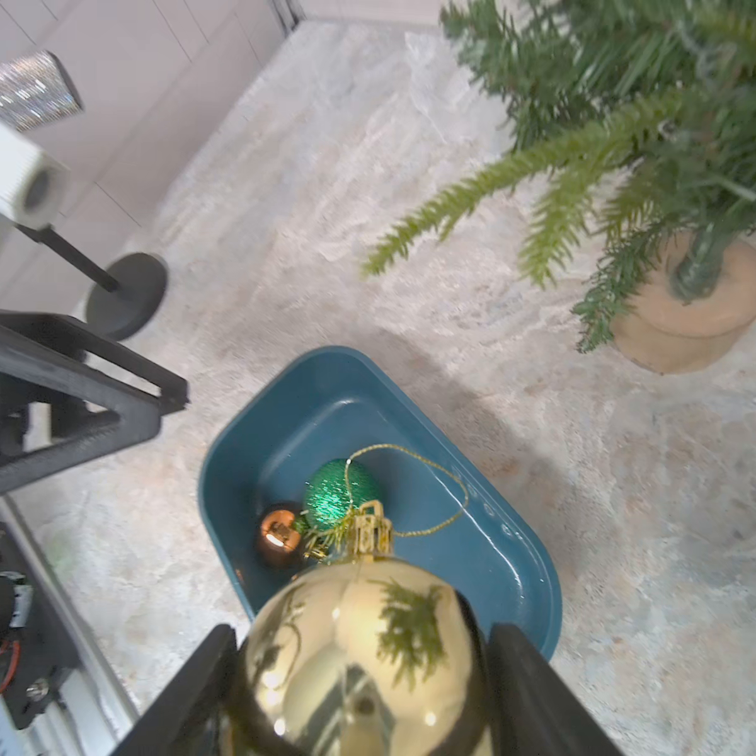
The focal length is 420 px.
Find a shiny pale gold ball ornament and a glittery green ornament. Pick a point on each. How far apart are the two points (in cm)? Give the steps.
Shiny pale gold ball ornament: pixel (360, 673), depth: about 8.0 cm
Glittery green ornament: pixel (326, 499), depth: about 29.7 cm
Offset across the image: about 3.0 cm
Depth offset = 29.7 - 8.0 = 21.7 cm
Distance = sqrt(offset across the image^2 + depth offset^2) = sqrt(3.0^2 + 21.7^2) = 21.9 cm
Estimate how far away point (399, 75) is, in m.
0.519
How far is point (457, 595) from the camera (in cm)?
9.5
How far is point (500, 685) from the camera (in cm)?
8.3
